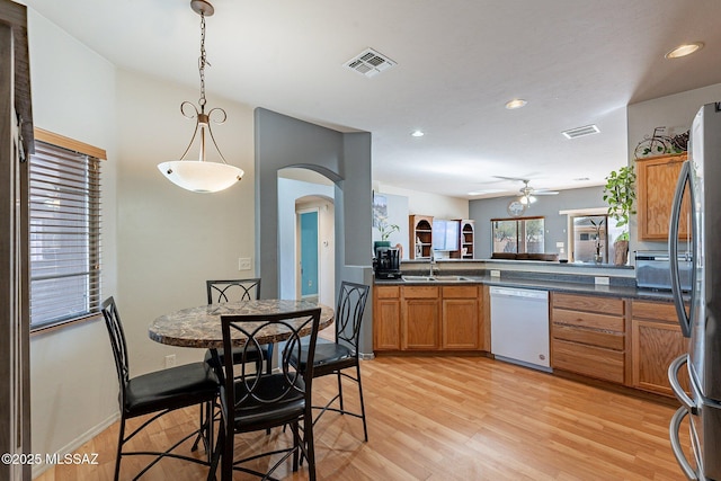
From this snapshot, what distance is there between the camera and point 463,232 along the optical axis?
9.50m

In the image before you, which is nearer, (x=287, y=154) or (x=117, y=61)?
(x=117, y=61)

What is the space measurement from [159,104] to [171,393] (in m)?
2.22

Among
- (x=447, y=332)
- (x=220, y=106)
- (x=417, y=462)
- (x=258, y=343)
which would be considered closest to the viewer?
(x=258, y=343)

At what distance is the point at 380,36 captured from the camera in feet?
6.86

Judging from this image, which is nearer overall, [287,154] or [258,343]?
[258,343]

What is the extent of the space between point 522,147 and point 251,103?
356cm

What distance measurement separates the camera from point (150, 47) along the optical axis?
2.21m

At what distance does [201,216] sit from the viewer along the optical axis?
2.86 m

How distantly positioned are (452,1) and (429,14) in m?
0.14

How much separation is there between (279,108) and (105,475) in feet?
9.81

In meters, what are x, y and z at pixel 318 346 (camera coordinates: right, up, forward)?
(-0.30, -0.76, 2.38)

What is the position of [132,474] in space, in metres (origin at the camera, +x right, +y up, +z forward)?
(-1.29, -1.33, 1.87)

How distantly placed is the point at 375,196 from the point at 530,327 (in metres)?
4.27

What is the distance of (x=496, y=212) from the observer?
9398mm

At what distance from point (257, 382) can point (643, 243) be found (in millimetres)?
3513

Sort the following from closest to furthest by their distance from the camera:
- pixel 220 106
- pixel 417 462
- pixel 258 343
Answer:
pixel 258 343 → pixel 417 462 → pixel 220 106

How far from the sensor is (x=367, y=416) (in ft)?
8.09

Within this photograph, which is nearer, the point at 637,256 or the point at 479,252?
the point at 637,256

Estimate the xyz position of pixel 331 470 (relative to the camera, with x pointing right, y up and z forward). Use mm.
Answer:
(-164, -1308, 1877)

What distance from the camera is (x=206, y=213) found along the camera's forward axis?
9.49ft

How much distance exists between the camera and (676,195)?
1.36 m

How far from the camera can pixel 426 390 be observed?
2.91 metres
